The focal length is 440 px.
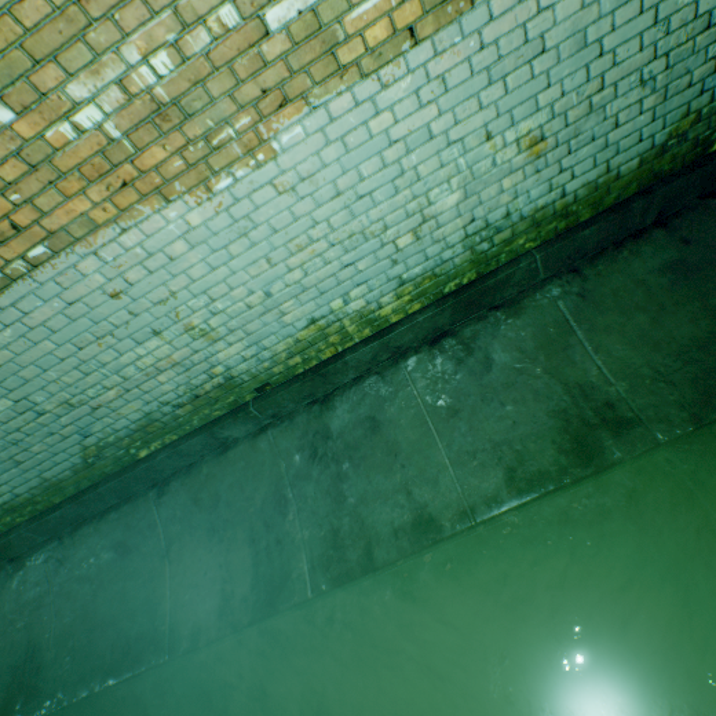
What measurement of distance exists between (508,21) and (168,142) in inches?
72.4

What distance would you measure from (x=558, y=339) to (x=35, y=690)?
16.5 ft

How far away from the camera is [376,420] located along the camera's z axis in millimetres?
3466

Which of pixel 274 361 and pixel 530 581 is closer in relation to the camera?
pixel 530 581

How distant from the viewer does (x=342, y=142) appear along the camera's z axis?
2.50 meters

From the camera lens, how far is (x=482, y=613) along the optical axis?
259 cm

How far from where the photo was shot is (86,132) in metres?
2.22

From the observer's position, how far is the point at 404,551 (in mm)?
2923

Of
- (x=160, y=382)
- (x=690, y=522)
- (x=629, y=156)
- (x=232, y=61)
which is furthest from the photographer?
(x=160, y=382)

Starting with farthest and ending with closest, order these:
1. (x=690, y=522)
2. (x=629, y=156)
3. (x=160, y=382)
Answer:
1. (x=160, y=382)
2. (x=629, y=156)
3. (x=690, y=522)

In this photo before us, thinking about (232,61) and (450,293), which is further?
(450,293)

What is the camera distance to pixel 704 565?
2235mm

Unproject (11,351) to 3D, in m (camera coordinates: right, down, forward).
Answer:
(-2.23, -0.03, 2.97)

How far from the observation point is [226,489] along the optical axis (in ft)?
12.3

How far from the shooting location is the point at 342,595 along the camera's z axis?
3070 mm

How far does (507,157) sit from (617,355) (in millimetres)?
1528

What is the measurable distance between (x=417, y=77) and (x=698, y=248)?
2.29m

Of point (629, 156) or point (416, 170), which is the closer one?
point (416, 170)

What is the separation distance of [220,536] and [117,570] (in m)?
1.06

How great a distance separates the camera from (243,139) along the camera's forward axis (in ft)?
7.84

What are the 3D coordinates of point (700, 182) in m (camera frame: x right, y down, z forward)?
(2.41, -1.23, 3.02)

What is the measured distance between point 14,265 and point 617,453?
12.2 feet

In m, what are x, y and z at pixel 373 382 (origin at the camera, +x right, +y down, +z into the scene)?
(0.13, 0.20, 3.53)
